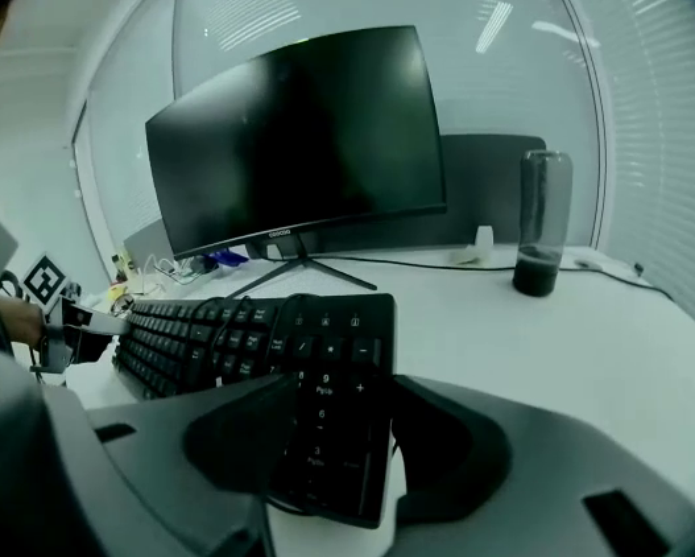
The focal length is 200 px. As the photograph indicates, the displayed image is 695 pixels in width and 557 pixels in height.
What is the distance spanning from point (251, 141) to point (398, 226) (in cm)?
34.6

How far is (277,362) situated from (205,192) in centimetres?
40.5

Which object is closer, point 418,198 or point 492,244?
point 418,198

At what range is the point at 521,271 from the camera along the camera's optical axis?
0.244 meters

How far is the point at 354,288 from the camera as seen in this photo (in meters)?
0.349

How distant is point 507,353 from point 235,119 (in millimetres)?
542

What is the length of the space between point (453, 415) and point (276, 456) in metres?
0.077

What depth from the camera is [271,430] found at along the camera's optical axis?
0.228 feet

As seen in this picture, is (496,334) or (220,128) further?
(220,128)

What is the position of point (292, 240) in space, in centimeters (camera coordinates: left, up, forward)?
(14.7, 10.0, 51.0)

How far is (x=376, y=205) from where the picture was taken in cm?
32.6

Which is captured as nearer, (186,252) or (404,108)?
(404,108)

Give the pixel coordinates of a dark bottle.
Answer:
(542,218)

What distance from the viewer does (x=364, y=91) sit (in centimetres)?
25.2

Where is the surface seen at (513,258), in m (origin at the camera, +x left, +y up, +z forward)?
(-0.333, 0.039, 0.333)

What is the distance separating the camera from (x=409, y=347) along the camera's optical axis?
220mm

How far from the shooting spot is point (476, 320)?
231 millimetres

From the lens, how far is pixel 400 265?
0.391 m

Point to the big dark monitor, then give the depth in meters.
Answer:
[293, 132], 0.286 meters
